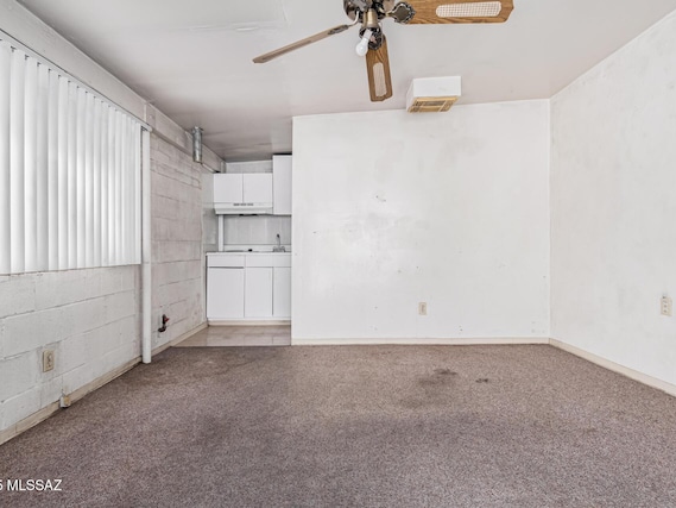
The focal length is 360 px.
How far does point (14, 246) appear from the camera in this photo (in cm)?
190

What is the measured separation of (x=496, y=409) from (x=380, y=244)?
6.37ft

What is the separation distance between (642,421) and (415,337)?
193 centimetres

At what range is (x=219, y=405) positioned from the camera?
228cm

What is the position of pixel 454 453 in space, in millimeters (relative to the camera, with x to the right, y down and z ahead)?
(544, 931, 1698)

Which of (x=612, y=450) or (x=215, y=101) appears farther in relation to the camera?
(x=215, y=101)

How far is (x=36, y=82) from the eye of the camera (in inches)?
80.7

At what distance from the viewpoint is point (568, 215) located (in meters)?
3.32

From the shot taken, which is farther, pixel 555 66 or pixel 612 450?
pixel 555 66

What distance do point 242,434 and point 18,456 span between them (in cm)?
102

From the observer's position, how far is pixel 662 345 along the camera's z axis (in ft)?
7.78

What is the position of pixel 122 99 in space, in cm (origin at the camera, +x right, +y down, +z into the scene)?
(-168, -121, 285)

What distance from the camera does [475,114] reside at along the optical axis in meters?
3.65

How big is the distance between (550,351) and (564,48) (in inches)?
98.5

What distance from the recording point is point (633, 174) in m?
2.59

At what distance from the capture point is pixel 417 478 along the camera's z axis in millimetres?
1520

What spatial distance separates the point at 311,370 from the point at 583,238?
2.56 metres

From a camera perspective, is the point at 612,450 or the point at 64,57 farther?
the point at 64,57

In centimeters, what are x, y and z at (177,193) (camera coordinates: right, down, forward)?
(-175, -66, 397)

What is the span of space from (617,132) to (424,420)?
2557mm

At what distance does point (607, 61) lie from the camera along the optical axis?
110 inches

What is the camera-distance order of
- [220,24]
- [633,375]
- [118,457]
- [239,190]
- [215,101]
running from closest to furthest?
[118,457] → [220,24] → [633,375] → [215,101] → [239,190]

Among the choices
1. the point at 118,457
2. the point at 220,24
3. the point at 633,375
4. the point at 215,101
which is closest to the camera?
the point at 118,457
